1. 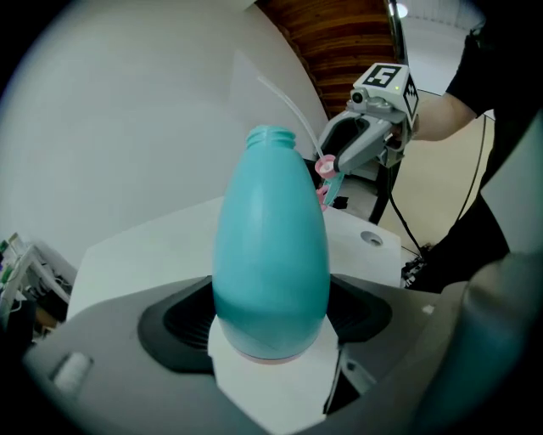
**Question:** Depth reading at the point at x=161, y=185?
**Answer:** 757 mm

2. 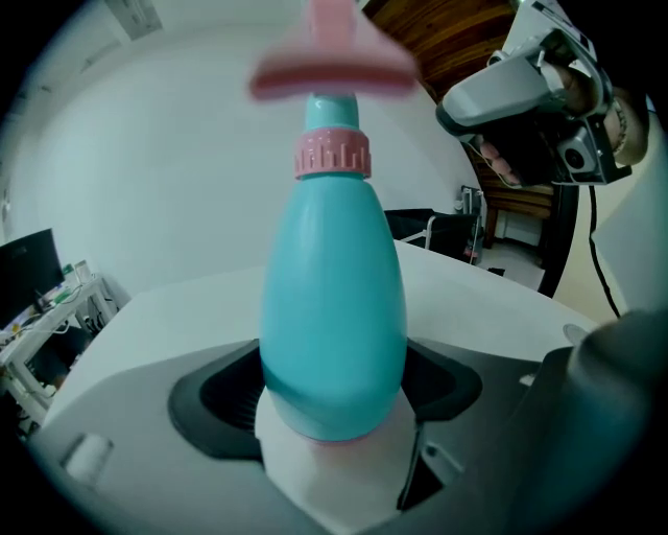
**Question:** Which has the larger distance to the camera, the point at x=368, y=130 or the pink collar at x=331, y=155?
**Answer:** the point at x=368, y=130

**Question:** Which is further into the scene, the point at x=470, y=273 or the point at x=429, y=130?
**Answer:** the point at x=429, y=130

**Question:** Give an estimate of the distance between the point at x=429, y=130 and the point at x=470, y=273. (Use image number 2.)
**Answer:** 1709 mm

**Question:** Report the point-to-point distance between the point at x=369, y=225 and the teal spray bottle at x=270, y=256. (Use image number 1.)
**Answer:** 425 mm

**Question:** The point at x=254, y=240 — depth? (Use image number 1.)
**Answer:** 55 mm

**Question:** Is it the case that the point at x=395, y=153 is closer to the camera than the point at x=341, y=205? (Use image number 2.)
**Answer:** no

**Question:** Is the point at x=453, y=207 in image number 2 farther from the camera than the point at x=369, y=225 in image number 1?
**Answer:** yes

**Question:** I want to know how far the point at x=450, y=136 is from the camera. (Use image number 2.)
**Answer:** 1231 mm

